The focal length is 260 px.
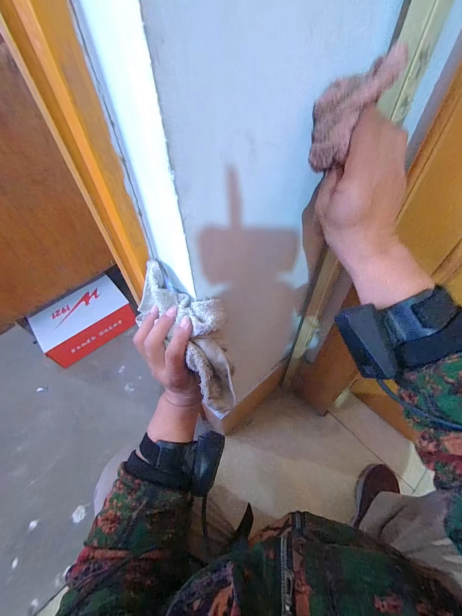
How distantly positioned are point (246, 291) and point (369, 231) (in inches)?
6.41

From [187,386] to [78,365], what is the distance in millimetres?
824

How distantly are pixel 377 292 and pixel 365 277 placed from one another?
0.059 feet

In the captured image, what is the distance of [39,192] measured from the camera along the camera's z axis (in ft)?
2.30

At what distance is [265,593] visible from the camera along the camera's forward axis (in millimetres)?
209

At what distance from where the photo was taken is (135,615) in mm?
232

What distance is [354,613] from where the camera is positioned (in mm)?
190

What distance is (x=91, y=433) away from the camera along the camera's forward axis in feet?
2.65

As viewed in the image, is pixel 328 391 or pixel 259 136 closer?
pixel 259 136

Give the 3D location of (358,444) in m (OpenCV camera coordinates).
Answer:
(0.384, 0.411, 0.777)

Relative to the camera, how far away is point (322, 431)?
0.80 m

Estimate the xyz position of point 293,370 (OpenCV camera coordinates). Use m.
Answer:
(0.203, 0.206, 0.848)

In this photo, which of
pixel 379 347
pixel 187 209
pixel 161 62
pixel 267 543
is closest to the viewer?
pixel 161 62

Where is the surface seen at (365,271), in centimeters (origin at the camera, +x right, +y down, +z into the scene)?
(12.8, -3.5, 24.7)

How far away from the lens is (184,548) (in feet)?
0.94

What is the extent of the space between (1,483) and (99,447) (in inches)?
10.93

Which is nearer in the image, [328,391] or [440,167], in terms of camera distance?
[440,167]

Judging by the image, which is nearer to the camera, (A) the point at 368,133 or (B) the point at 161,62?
(B) the point at 161,62

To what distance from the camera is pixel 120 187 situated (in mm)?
233

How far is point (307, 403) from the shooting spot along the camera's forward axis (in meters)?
0.84

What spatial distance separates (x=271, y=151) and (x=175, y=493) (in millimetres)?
376

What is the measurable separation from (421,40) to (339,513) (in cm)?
91.6

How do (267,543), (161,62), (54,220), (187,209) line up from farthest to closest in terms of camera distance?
1. (54,220)
2. (267,543)
3. (187,209)
4. (161,62)
